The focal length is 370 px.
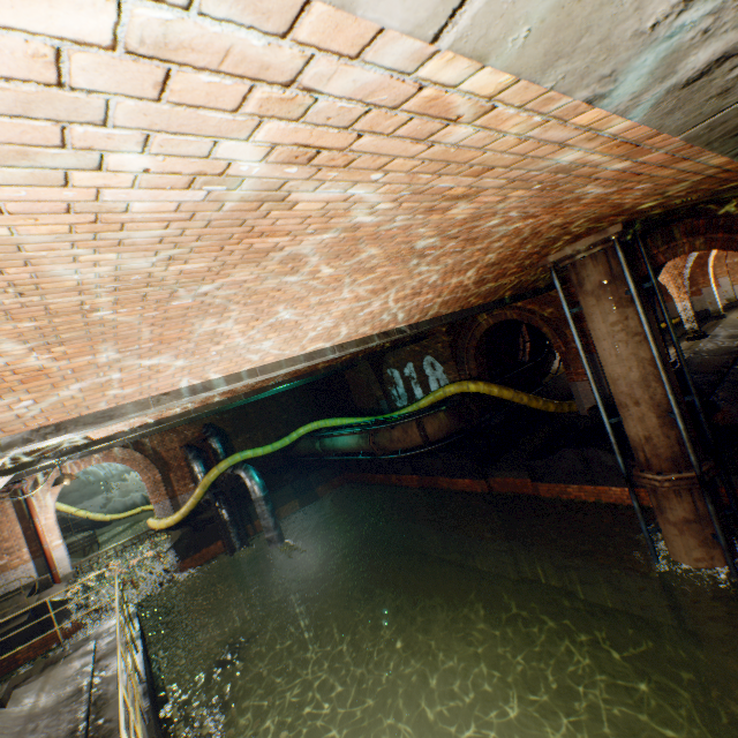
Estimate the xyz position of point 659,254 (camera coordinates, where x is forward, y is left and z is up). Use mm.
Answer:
(8945, -7030, 2781)

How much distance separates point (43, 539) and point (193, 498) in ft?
17.6

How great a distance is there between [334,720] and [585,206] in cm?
1411

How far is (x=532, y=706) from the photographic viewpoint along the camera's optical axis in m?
9.08

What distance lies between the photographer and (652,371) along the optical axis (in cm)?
620

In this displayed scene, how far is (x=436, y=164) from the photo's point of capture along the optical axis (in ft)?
4.76

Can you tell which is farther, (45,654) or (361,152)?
(45,654)

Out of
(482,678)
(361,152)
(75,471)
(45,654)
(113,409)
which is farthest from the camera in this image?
(75,471)

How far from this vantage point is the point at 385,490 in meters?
16.9

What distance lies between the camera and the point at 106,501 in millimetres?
22969

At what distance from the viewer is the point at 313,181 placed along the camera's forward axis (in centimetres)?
135

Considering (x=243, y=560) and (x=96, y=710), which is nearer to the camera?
(x=96, y=710)

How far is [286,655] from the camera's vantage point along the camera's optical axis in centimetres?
1381

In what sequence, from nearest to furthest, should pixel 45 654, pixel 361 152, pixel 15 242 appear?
pixel 361 152 < pixel 15 242 < pixel 45 654

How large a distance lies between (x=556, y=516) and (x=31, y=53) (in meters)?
12.4

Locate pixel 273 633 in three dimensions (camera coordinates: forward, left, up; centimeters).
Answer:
(1485, 383, -1065)

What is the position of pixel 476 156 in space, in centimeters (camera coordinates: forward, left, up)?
(145, -42, 84)

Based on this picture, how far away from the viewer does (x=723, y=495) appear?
7566mm

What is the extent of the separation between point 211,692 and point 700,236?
19.9 metres

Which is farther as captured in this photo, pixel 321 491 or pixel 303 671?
pixel 321 491

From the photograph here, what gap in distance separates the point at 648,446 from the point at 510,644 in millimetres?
8041

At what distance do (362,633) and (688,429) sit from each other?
13.1m

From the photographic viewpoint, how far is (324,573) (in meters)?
17.5
